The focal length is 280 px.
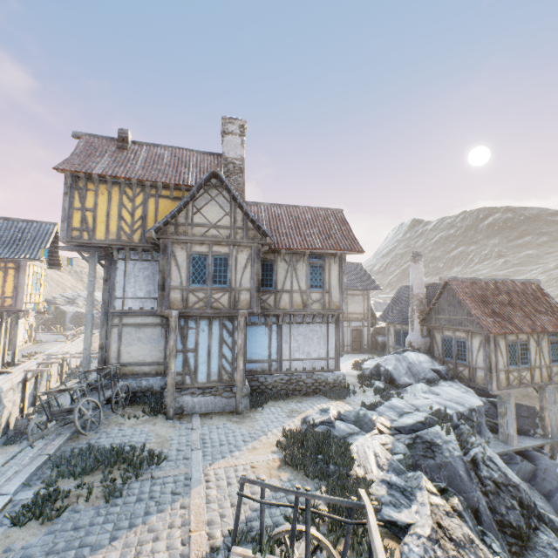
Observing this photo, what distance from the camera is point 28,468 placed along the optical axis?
7105mm

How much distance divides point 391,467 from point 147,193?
13.9 meters

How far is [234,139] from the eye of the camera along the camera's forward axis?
15.7 meters

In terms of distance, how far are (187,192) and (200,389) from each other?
9.04 meters

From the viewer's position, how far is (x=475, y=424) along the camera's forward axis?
11.4 m

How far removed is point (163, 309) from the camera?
439 inches

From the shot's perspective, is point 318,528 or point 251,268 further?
point 251,268

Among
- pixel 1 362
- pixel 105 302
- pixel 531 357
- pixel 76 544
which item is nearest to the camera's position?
pixel 76 544

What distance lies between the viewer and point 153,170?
13.4 meters

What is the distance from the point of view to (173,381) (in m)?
10.7

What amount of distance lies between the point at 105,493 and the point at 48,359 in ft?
68.2

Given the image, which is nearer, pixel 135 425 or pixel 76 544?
pixel 76 544

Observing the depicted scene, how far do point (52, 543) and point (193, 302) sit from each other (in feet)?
24.4

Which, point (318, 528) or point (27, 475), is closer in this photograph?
point (318, 528)

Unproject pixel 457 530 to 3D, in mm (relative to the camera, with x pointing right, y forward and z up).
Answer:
(3328, 5207, -4694)

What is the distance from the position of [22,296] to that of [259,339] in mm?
15472

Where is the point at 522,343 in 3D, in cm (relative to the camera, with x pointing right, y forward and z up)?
(1330, 1523, -350)

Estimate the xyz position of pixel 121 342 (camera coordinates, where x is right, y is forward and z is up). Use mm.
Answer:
(-7148, 12672, -2871)

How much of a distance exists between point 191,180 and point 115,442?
36.4 feet

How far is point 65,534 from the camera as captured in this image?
5277 millimetres

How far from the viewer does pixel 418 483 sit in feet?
20.6

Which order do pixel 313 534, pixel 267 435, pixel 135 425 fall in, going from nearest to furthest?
pixel 313 534, pixel 267 435, pixel 135 425

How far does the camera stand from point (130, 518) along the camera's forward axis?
18.7 feet
